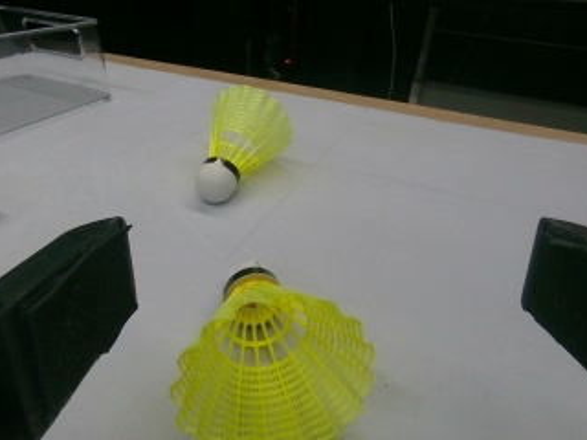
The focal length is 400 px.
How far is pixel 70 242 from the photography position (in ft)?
0.24

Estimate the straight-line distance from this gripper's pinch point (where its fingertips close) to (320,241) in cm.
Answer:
12.8

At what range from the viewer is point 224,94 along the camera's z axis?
28.6 cm

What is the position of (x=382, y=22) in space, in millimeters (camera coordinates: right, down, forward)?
(339, -752, 1511)

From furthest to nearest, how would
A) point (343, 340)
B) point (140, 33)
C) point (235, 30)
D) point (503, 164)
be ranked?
point (235, 30) > point (140, 33) > point (503, 164) > point (343, 340)

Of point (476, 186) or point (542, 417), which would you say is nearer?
point (542, 417)

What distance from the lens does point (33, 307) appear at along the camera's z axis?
0.06 m

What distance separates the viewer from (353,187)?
293 millimetres

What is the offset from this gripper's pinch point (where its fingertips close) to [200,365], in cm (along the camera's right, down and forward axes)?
(-4.2, 4.4, 2.7)

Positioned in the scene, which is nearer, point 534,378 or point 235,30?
point 534,378

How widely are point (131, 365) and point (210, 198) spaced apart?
0.399ft

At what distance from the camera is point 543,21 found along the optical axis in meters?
1.32

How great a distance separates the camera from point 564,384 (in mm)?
168

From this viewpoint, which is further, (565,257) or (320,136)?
(320,136)

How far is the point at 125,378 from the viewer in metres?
0.16

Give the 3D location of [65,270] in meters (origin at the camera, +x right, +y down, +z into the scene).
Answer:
(-0.038, 0.008, 0.066)

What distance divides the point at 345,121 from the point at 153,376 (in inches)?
12.14

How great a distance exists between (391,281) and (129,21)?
1.38m

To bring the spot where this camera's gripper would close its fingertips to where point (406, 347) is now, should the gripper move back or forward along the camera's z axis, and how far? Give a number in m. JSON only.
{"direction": "forward", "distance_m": 0.068}

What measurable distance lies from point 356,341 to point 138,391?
0.09m

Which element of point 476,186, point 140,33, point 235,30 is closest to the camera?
point 476,186

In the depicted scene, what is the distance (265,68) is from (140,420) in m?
1.67

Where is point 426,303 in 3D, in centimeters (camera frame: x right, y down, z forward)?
(6.8, 4.2, 20.2)

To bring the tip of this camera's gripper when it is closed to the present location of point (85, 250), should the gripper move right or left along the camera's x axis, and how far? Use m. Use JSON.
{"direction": "left", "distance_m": 0.047}

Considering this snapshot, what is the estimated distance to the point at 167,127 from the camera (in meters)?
0.37

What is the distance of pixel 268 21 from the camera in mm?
1555

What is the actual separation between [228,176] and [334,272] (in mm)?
94
